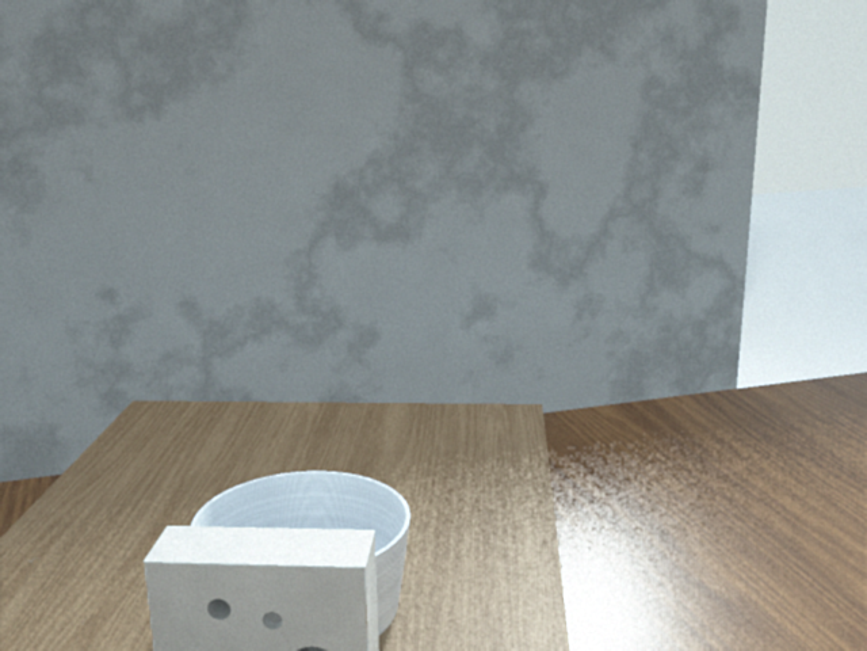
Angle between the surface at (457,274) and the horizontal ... 90 degrees
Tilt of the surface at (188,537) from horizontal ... 0 degrees
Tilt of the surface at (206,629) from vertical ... 0 degrees
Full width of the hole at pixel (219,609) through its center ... 0.01 m
